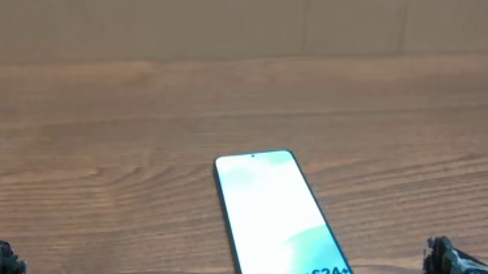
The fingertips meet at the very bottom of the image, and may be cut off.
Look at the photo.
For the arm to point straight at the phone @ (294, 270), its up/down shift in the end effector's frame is 5.9 inches down.
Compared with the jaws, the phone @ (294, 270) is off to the right.
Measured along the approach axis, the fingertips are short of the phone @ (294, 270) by 5.6 inches.
